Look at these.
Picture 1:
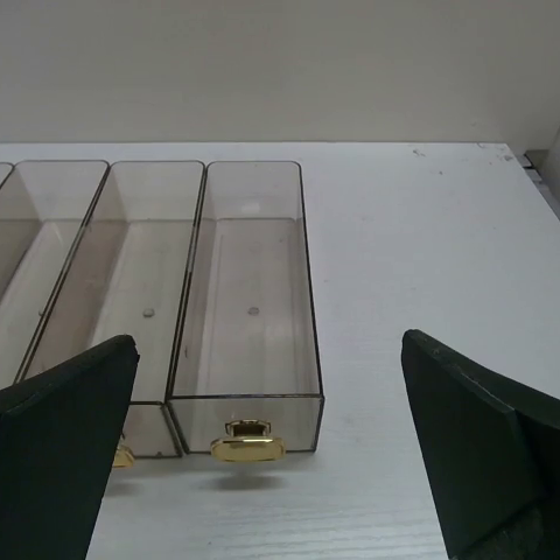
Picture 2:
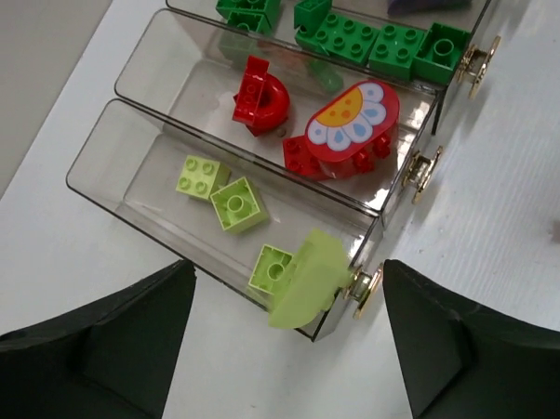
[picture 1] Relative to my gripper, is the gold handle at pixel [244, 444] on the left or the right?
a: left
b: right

a

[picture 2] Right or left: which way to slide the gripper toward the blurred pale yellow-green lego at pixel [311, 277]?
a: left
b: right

b

